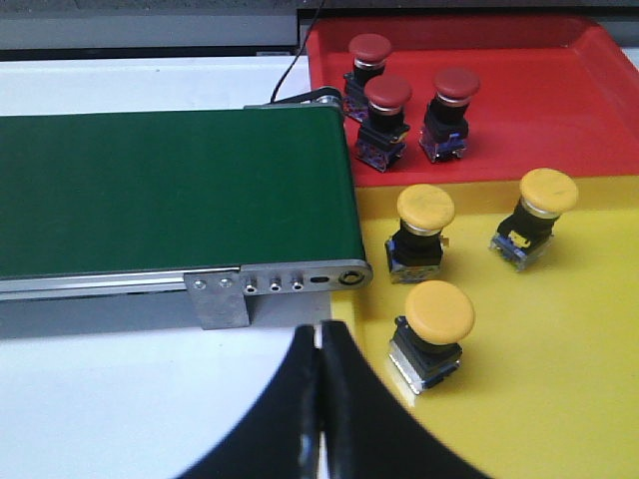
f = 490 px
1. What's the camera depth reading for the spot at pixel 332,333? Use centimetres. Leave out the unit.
10.5
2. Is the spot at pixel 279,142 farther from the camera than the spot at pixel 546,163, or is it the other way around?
spot at pixel 546,163
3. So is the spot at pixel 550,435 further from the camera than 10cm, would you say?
Yes.
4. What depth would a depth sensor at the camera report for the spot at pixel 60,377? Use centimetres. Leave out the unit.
32.4
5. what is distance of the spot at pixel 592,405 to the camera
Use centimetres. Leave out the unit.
31.2
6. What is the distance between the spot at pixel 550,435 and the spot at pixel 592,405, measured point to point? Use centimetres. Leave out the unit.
3.7
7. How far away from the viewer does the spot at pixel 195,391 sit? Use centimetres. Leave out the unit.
32.0
